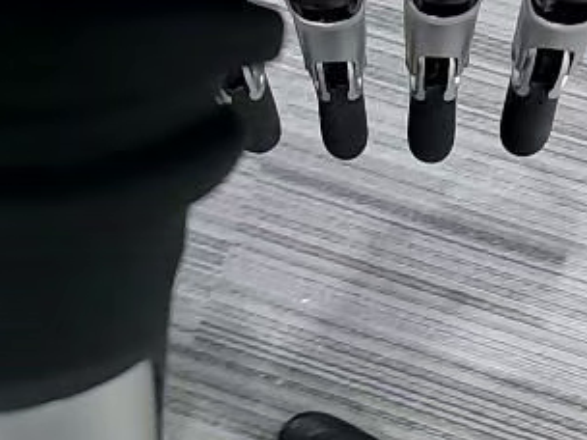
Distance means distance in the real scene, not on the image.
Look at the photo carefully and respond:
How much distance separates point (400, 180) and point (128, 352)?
1.863 feet

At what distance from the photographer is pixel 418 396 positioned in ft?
1.810

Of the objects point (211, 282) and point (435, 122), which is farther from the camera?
point (211, 282)

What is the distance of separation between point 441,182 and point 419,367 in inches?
7.45

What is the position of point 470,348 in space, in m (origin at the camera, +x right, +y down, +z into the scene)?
(0.167, 0.122, 0.558)

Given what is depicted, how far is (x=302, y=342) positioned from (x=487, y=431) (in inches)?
7.64

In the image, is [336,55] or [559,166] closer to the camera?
[336,55]

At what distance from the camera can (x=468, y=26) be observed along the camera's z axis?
0.517 feet

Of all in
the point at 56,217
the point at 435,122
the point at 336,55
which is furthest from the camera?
the point at 435,122

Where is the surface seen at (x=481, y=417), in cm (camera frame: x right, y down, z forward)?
(17.3, 18.4, 53.8)

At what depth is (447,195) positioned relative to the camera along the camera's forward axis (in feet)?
1.988

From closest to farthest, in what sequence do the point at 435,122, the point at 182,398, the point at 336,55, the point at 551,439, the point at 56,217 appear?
1. the point at 56,217
2. the point at 336,55
3. the point at 435,122
4. the point at 551,439
5. the point at 182,398

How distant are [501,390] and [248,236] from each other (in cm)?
28.9

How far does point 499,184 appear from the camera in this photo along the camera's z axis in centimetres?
60.2

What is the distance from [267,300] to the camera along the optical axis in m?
0.599

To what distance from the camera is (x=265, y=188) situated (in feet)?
2.079

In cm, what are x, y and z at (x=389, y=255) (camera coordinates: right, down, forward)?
(9.3, 3.5, 59.6)

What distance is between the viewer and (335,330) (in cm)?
58.1

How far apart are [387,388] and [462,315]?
0.333 ft

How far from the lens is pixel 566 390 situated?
0.534 meters

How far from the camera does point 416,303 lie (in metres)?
0.578

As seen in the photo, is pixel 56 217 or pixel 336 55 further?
pixel 336 55
